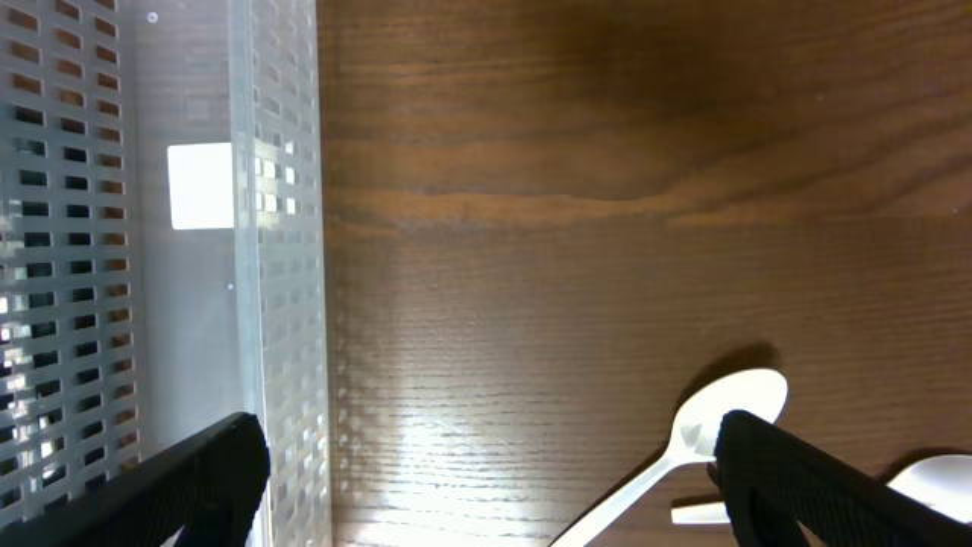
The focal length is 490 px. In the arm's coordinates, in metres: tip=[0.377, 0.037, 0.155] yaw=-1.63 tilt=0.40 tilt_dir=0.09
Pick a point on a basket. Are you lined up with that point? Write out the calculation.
Basket: pixel (281, 228)
Going straight down, the gripper lands at: (502, 328)
Gap right in the image ≈ -0.093 m
Gap up in the image ≈ 0.050 m
Image right, in the arm's axes = (cos(yaw), sin(yaw)) = (cos(-1.63), sin(-1.63)) = (-0.059, -0.998)
Image up, in the arm's axes = (-sin(yaw), cos(yaw)) = (0.998, -0.059)
Move = gap right · image right + gap up · image up = -0.093 · (-0.059, -0.998) + 0.050 · (0.998, -0.059) = (0.055, 0.090) m
Target = tip + move = (0.377, 0.037) + (0.055, 0.090) = (0.432, 0.127) m
Distance to move = √(0.055² + 0.090²) = 0.105 m
Lined up (within 0.02 m)? 0.105 ≥ 0.02, so no
